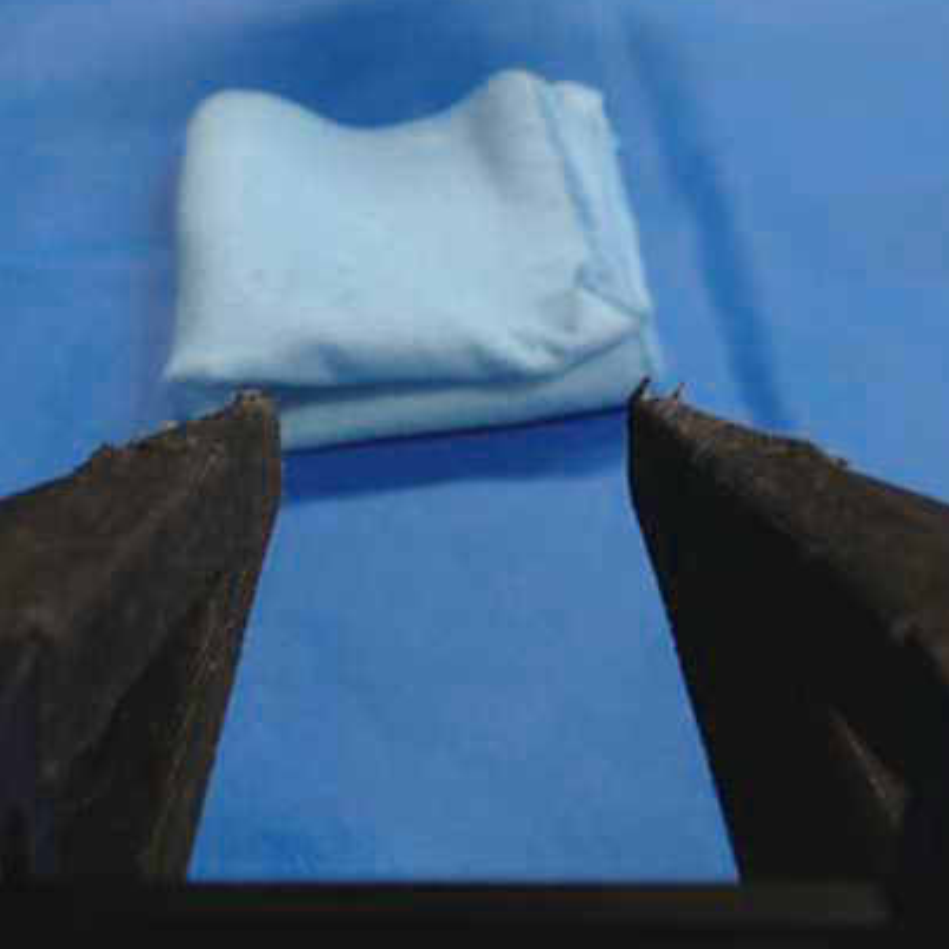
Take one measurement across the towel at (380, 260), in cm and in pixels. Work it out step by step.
Real size ≈ 14.1 cm
Opposite edges: (178, 275), (637, 243)
Size in pixels = √((637 - 178)² + (275 - 243)²) = 460 px
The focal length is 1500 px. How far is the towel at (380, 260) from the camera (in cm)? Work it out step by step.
Depth = focal length × real size / size in pixels = 1500 × 14.1 / 460 = 46.0 cm
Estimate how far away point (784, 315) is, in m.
0.451
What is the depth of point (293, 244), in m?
0.450
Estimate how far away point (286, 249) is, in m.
0.448
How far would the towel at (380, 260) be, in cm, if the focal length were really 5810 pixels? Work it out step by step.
Depth = focal length × real size / size in pixels = 5810 × 14.1 / 460 = 178.1 cm
